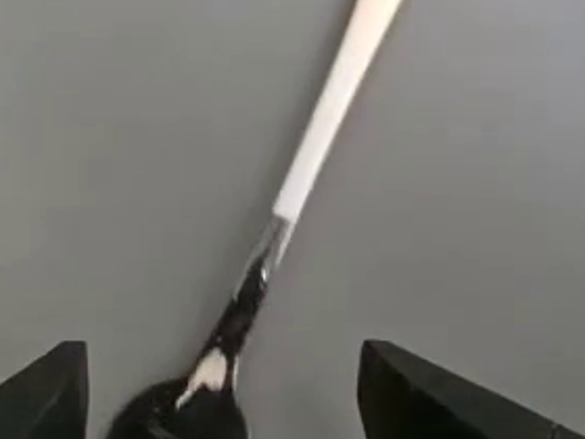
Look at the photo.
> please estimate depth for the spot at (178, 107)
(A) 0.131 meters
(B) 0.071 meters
A
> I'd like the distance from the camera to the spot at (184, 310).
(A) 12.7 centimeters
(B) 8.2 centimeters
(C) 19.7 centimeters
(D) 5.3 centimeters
A
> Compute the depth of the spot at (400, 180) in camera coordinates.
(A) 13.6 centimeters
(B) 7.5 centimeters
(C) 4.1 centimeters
A
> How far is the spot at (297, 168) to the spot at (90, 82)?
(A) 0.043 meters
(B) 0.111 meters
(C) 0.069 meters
A
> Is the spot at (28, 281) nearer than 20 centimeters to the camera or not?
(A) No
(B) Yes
B
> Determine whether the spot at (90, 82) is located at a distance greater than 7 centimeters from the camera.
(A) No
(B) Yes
B
